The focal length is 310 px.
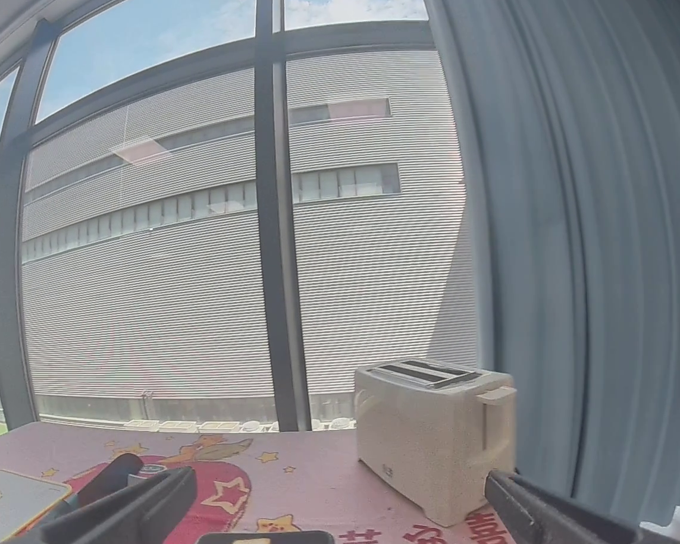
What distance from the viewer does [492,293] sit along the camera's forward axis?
0.719 meters

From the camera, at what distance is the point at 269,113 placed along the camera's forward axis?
0.934m

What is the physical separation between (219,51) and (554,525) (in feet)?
4.618

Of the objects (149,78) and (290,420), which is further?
(149,78)

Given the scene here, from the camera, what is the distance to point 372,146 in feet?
3.203

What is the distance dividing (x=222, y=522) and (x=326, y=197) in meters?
0.875

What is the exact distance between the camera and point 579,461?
675 mm

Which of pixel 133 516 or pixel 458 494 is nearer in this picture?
pixel 133 516

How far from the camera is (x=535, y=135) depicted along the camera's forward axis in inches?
27.12

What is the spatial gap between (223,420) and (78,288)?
0.841 metres

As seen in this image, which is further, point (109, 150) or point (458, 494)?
point (109, 150)

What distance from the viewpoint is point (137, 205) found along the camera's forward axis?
1061 mm

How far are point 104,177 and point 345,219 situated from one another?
1.026 m

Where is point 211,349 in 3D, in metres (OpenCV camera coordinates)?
(-0.441, 0.258, 0.988)

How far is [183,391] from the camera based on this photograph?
0.990 m

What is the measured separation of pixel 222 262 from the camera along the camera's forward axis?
1005mm

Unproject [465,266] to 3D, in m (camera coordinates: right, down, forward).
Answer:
(0.381, -0.024, 0.913)
